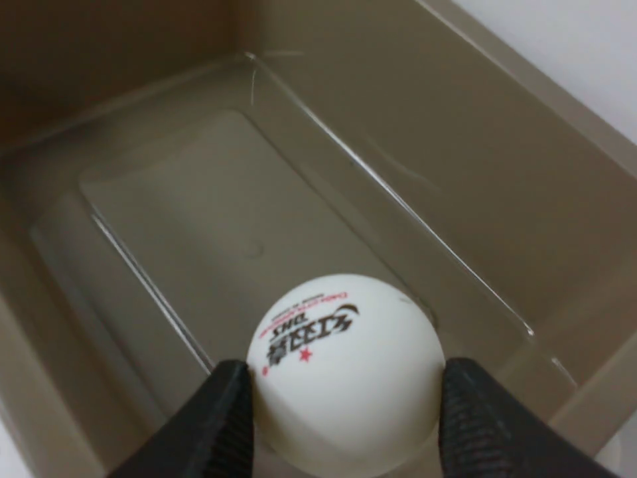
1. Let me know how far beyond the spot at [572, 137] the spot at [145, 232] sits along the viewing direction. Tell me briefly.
By about 0.047 m.
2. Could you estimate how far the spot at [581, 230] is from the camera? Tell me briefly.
Depth: 0.258 m.
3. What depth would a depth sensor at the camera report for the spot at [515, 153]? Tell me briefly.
It's roughly 0.268 m from the lens.
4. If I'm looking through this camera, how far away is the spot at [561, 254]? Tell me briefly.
Somewhere near 0.270 m.
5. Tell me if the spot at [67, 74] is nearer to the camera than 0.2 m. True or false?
false
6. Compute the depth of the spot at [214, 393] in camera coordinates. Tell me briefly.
The camera is 0.100 m from the spot at [214, 393].
